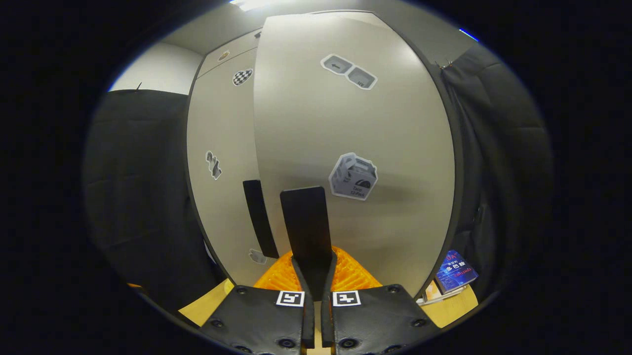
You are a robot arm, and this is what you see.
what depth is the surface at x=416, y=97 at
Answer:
approx. 12.9 centimeters
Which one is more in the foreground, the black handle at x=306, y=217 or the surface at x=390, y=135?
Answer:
the black handle at x=306, y=217
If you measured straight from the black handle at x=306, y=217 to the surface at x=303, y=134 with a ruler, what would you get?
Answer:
approx. 10.7 centimeters
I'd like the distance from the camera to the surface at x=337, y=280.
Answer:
approx. 8.5 centimeters
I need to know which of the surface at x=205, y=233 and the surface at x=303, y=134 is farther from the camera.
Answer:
the surface at x=205, y=233
